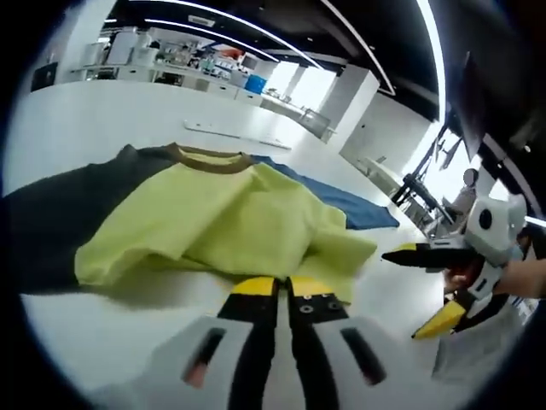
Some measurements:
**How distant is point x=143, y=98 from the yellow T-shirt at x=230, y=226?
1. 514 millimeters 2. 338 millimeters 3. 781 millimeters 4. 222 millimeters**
1

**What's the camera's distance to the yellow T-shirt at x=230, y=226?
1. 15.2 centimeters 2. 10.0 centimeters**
1

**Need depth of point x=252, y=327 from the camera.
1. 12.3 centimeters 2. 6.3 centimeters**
2

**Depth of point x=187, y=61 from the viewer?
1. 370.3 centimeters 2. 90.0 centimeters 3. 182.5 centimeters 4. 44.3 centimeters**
1

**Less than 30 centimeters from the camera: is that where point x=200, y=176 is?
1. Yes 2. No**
1

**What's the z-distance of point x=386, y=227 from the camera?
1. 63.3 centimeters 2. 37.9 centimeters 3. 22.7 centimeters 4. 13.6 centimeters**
2

